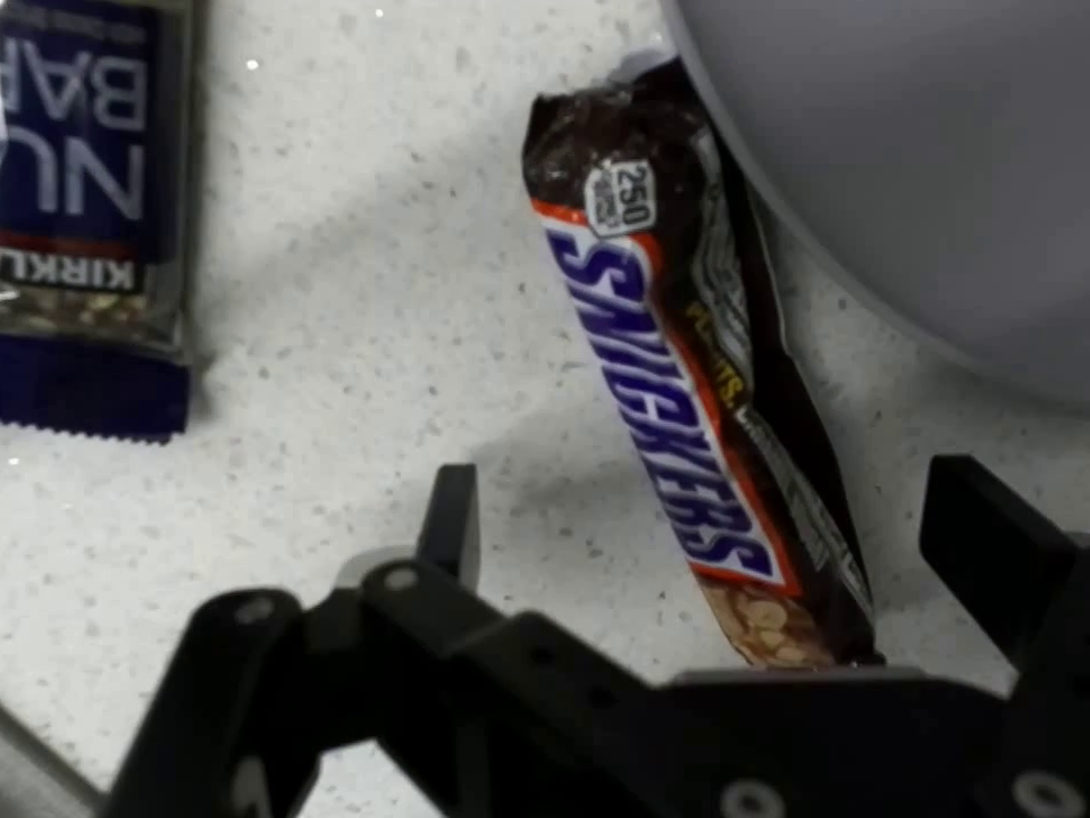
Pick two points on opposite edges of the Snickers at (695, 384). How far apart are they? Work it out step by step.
True span ≈ 3.5 cm
Endpoints: (621, 414), (784, 349)
Apparent span = √((784 − 621)² + (414 − 349)²) = 175 px
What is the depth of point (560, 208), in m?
0.136
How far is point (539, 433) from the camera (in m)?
0.173
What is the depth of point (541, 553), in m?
0.185
